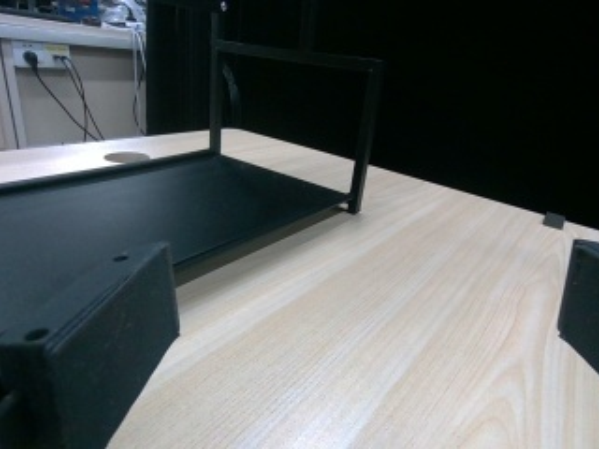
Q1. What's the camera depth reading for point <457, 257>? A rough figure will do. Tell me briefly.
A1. Point <457, 257> lies at roughly 316 mm from the camera.

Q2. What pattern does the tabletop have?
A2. Light wood grain

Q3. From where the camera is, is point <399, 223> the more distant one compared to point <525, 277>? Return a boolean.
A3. True

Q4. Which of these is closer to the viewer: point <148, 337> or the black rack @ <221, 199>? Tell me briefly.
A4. Out of point <148, 337> and the black rack @ <221, 199>, closest to the camera is point <148, 337>.

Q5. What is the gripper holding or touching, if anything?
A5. The gripper doesn't appear to be holding or touching anything.

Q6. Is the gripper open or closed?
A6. Open

